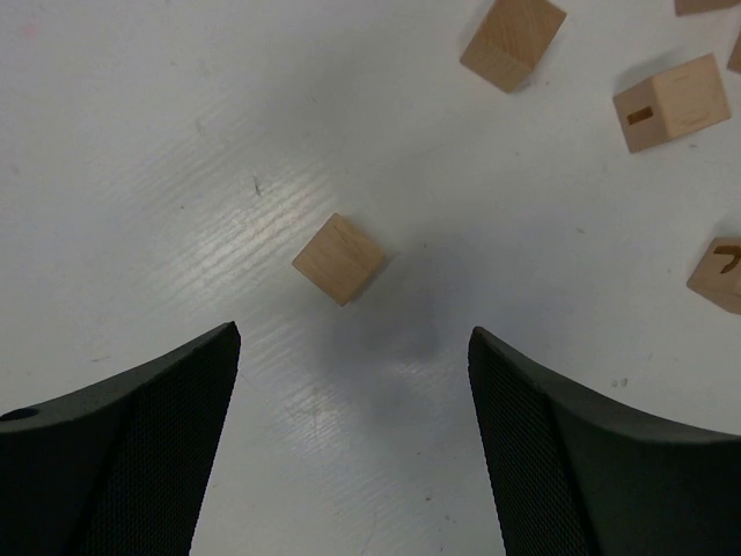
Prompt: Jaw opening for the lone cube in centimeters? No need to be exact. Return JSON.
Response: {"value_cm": 3}

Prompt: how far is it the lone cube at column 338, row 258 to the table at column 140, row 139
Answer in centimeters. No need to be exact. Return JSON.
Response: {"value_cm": 11}

